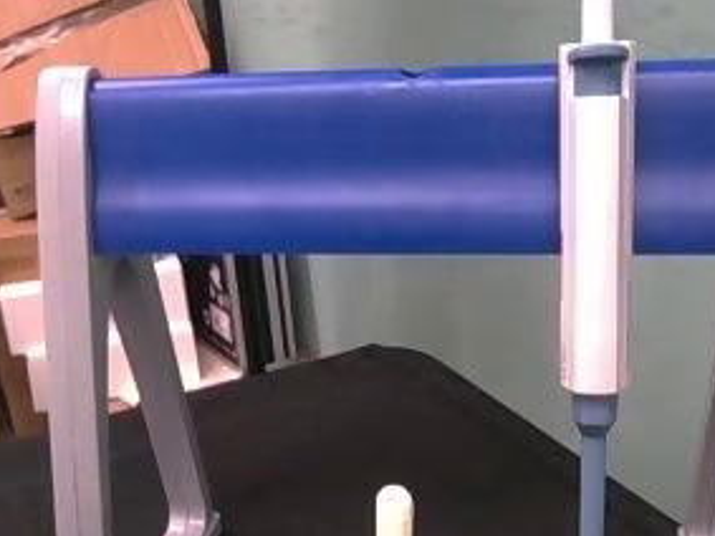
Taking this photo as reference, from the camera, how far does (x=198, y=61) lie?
1.697 m

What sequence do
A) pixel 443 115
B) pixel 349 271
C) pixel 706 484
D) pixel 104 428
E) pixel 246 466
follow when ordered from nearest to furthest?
1. pixel 443 115
2. pixel 104 428
3. pixel 706 484
4. pixel 246 466
5. pixel 349 271

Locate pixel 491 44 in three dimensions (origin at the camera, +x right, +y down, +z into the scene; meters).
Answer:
(0.143, -0.237, 1.103)

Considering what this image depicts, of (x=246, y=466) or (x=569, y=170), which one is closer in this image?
(x=569, y=170)

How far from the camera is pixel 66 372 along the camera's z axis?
1.310 feet

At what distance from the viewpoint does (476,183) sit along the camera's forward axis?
0.374 metres

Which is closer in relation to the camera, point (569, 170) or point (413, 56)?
point (569, 170)

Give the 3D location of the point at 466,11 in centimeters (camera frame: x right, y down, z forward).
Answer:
(11.8, -27.8, 113.0)

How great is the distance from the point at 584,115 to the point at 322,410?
0.410 metres

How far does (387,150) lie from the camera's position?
38.0 centimetres

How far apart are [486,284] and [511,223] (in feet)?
2.808

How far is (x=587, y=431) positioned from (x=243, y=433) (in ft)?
1.199

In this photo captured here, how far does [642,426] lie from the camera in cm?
98.9

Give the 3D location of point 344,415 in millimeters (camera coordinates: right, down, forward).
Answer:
(-9, 105, 699)

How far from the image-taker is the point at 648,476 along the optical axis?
39.39 inches

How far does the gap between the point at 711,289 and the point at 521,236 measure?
0.557 meters

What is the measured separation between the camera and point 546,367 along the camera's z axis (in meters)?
1.129

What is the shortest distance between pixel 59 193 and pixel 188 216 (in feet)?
0.170

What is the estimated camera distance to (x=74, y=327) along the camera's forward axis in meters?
0.397

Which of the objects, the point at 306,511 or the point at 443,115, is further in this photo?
the point at 306,511

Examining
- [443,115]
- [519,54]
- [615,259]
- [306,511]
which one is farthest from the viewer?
[519,54]

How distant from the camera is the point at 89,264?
39.7cm

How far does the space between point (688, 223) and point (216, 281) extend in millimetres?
1386
